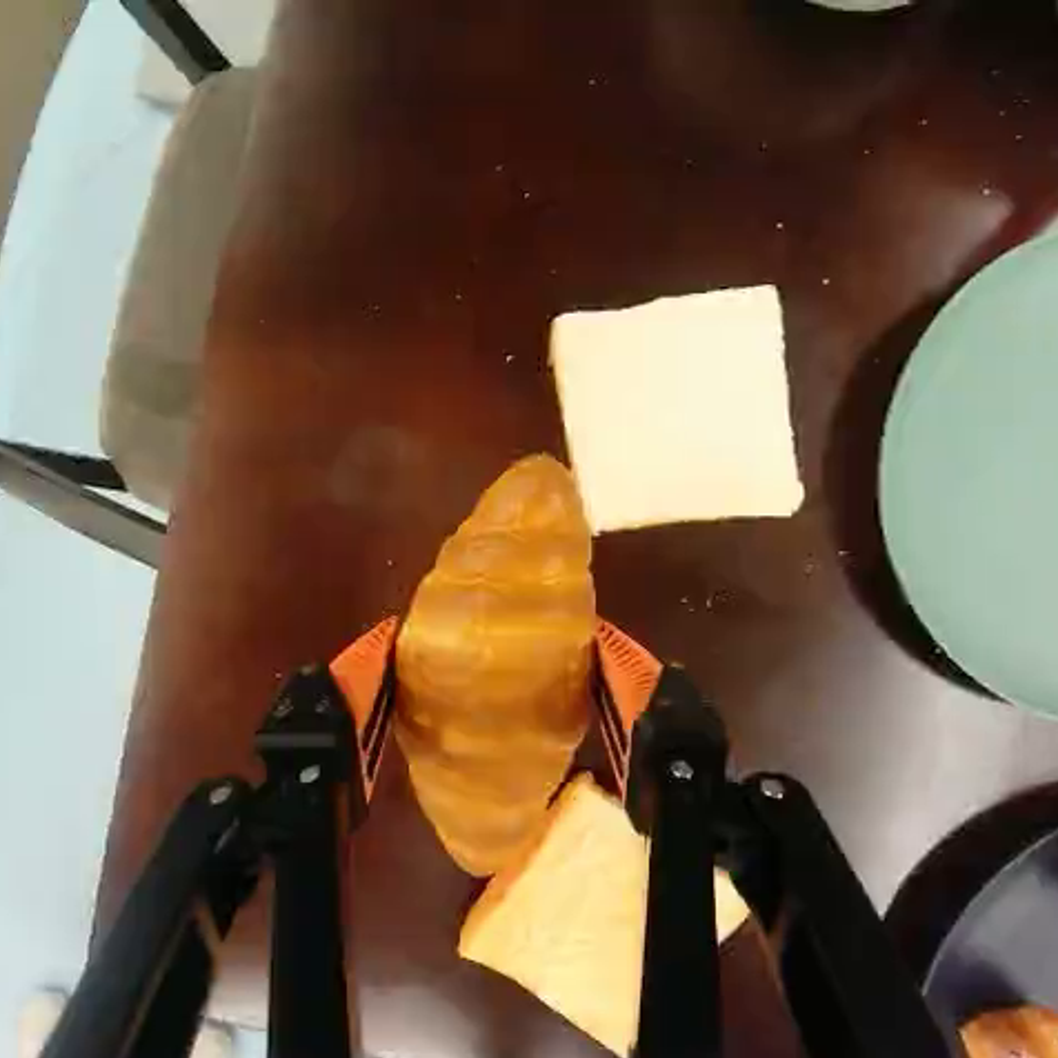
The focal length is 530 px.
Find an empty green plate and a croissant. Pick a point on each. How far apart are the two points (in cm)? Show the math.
Empty green plate: at (1050, 481), depth ≈ 27.1 cm
Croissant: at (498, 601), depth ≈ 16.0 cm
Offset in the image plane ≈ 29.6 cm
Depth offset = 27.1 - 16.0 = 11.1 cm
Total distance = √(offset in the image plane² + depth offset²) = √(29.6² + 11.1²) = 31.6 cm
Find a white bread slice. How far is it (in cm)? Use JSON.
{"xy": [679, 425], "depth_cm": 26.3}
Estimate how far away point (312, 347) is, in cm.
28.3
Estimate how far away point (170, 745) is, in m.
0.292
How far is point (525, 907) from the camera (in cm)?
27.2
